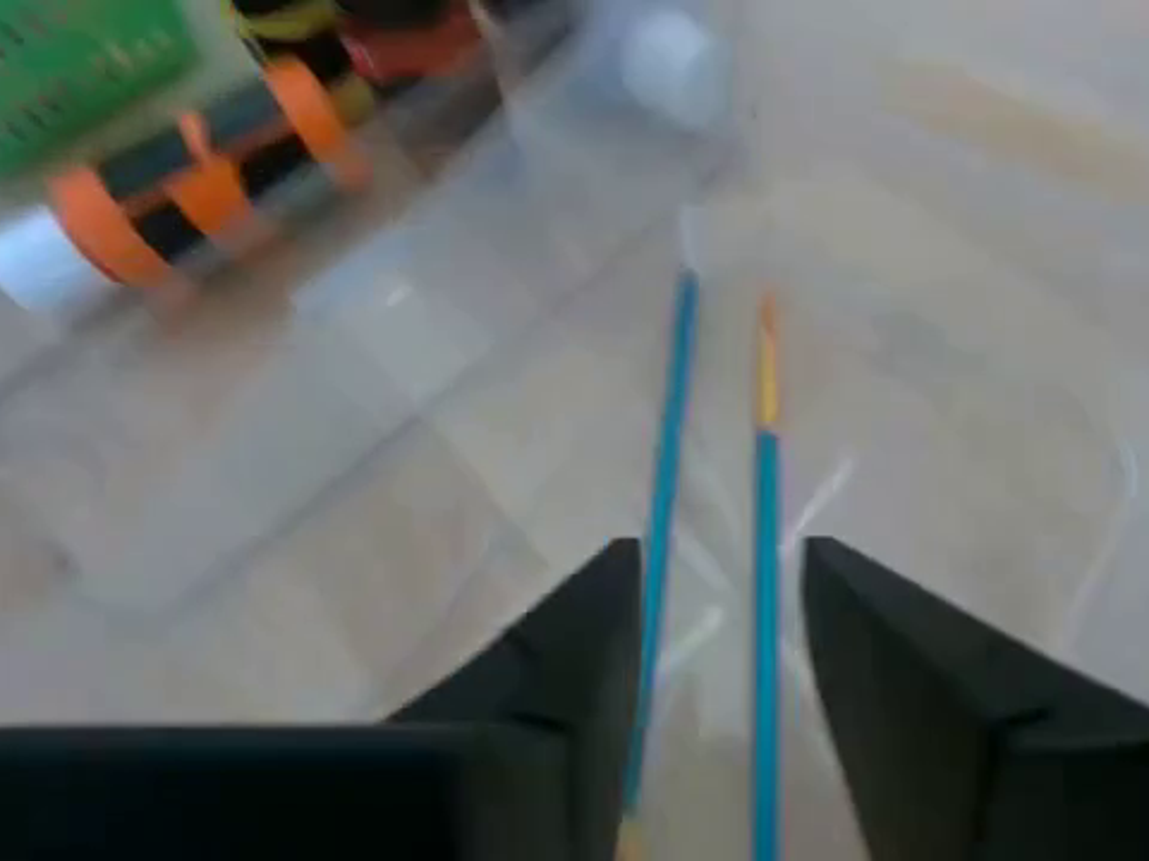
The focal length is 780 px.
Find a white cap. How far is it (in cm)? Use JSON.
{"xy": [37, 266], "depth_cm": 20.6}
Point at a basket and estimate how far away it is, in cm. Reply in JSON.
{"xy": [5, 72], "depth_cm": 24.0}
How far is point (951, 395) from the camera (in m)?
0.191
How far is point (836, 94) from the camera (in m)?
0.238
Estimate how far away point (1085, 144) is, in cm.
21.8
